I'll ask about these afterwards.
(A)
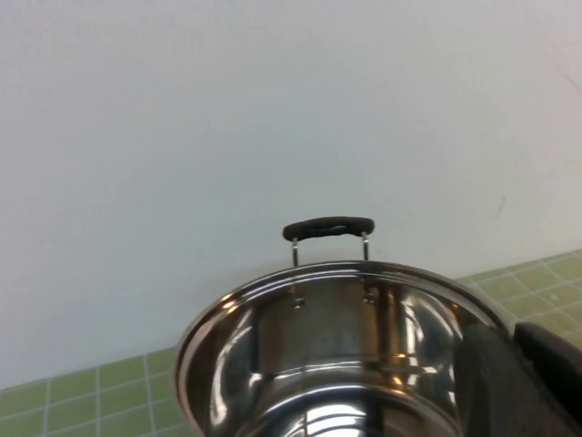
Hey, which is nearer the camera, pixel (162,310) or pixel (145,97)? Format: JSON {"estimate": "pixel (145,97)"}
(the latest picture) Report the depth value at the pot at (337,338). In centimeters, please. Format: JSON {"estimate_cm": 49.3}
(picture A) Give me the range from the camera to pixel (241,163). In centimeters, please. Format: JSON {"estimate_cm": 54.6}
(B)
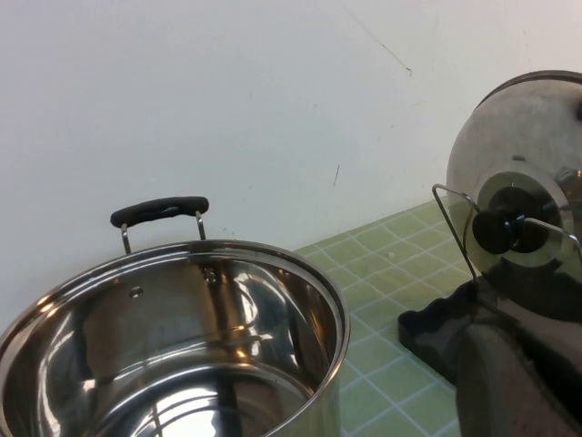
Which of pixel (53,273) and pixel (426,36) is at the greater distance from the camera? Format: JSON {"estimate": "pixel (426,36)"}
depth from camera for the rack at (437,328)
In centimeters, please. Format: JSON {"estimate_cm": 54.1}
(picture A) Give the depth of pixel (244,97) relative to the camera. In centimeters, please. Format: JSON {"estimate_cm": 51.8}
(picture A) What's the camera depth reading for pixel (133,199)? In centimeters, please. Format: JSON {"estimate_cm": 53.0}
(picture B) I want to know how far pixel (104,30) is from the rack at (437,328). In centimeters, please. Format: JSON {"estimate_cm": 41.1}
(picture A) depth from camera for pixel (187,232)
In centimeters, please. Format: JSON {"estimate_cm": 56.3}
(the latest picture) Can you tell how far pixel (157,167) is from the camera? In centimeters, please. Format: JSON {"estimate_cm": 55.8}
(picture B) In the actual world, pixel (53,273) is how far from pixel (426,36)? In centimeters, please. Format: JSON {"estimate_cm": 49.9}
